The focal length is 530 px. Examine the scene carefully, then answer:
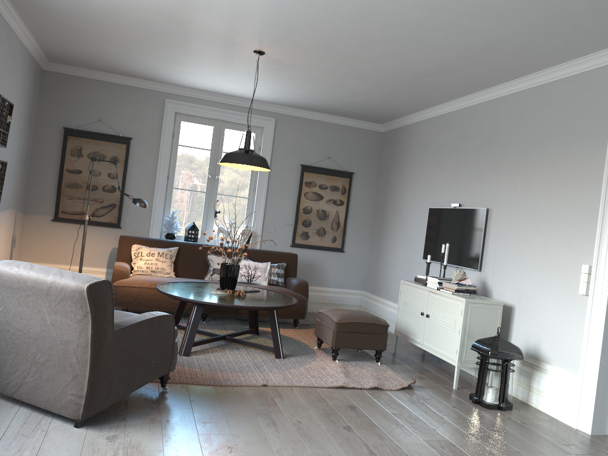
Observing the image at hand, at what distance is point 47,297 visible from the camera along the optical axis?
111 inches

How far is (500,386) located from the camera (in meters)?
3.97

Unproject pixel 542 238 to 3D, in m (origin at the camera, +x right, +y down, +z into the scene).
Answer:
(1.96, 0.11, 4.32)

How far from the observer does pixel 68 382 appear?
2793 millimetres

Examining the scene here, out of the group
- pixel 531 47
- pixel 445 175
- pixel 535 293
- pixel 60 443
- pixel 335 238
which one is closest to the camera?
pixel 60 443

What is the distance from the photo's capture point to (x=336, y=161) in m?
7.37

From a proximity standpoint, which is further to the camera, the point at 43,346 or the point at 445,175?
the point at 445,175

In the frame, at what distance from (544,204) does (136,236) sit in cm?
469

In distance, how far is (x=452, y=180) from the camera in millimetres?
5701

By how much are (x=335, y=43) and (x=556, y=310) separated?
9.12ft

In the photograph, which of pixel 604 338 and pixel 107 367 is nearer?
pixel 107 367

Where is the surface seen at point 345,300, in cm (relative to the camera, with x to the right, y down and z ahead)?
(59, 108, 744)

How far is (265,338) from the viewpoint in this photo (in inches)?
210

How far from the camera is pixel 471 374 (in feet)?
16.2

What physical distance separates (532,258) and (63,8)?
4.42 meters

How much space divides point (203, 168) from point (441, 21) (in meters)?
3.98

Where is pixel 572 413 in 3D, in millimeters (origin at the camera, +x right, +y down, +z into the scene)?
(1930, 1357, 3782)

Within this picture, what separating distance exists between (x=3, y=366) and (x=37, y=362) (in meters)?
0.27

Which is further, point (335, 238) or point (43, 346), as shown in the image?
point (335, 238)

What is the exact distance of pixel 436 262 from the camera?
5808mm

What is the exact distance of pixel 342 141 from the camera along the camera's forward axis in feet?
24.2

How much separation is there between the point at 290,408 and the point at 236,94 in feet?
14.4

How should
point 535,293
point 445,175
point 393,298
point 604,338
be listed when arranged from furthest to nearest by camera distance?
point 393,298 > point 445,175 > point 535,293 > point 604,338
